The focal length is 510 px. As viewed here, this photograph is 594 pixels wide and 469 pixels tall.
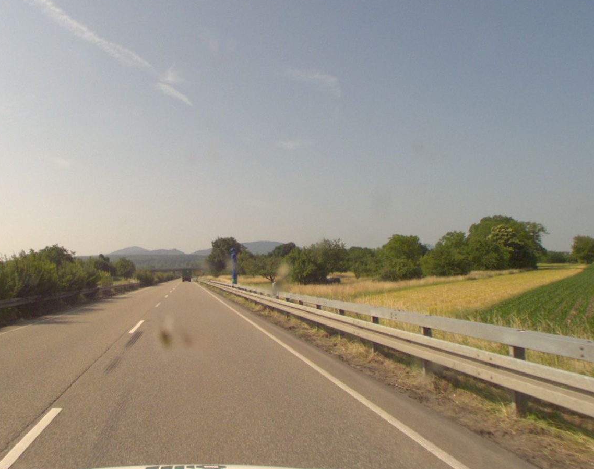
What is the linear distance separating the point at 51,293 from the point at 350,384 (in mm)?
19824

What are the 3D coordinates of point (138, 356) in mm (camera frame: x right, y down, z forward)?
(-3028, 2284, 9139)

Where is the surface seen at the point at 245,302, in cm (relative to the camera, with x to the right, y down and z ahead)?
(-303, 383, 2892)

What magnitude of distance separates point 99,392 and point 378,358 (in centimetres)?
519

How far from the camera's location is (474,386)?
709 cm

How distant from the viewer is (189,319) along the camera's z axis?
1765 cm

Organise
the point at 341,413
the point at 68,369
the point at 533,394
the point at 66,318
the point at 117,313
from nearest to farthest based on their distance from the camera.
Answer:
the point at 533,394 → the point at 341,413 → the point at 68,369 → the point at 66,318 → the point at 117,313

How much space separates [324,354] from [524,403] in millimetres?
4487

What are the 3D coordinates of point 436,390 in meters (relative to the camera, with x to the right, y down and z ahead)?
(1.81, 2.12, 7.40)

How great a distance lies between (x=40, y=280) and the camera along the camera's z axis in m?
21.4

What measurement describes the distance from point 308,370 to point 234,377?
1372 millimetres

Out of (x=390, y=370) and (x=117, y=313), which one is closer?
(x=390, y=370)

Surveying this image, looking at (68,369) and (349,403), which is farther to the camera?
(68,369)

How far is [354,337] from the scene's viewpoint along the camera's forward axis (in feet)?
37.1

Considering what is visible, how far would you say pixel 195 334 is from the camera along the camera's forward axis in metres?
12.8

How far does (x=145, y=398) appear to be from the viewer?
5907 mm

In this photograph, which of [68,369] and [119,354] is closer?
[68,369]

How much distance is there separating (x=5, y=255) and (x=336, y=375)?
17487 millimetres

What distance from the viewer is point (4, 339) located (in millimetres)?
11333

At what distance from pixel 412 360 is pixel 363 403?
2850 mm

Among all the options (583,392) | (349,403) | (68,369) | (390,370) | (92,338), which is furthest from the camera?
(92,338)

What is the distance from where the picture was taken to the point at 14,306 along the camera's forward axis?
62.2 ft

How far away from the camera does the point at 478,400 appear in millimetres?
6834
